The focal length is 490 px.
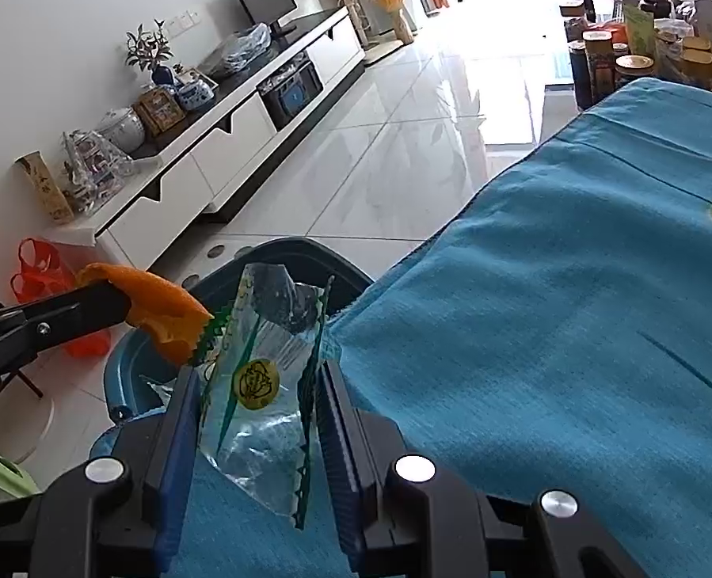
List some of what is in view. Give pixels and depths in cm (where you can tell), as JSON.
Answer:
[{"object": "clear plastic wrapper", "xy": [259, 393]}, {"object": "bin", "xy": [132, 358], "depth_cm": 30.6}, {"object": "blue flowered tablecloth", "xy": [607, 346], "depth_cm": 16.3}]

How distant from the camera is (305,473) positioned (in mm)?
111

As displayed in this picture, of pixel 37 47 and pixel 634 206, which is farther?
pixel 37 47

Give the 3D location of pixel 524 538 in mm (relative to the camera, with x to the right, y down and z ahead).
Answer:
(30, 42, 72)

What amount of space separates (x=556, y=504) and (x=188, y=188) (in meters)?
1.738

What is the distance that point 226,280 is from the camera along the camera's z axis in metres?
0.363

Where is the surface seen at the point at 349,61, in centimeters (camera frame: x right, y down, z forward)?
(0.5, -126.6, 252.6)

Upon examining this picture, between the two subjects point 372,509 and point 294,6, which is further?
point 294,6

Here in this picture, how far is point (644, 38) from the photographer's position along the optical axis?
30.95 inches

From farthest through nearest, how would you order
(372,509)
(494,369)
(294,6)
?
(294,6), (494,369), (372,509)

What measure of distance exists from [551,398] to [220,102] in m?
1.867

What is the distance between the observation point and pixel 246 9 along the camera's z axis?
7.102ft

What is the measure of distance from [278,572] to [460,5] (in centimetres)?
383.2

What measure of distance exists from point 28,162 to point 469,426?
1645mm

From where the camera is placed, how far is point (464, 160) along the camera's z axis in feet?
5.416

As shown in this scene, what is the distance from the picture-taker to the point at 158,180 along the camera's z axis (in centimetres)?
152.7

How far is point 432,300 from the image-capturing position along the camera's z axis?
0.668ft

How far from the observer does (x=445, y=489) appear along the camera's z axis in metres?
0.076
